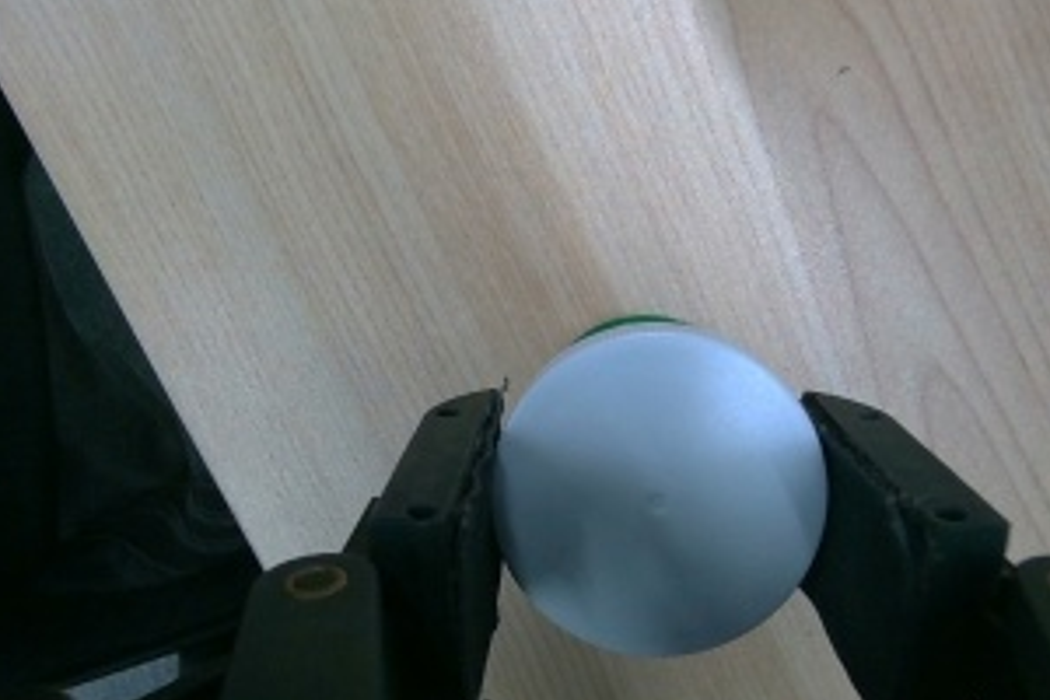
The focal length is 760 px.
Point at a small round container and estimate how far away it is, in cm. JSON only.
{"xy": [656, 491], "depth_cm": 8.2}
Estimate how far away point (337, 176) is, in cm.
13.9
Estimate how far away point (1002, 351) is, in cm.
13.6
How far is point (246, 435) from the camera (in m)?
0.15
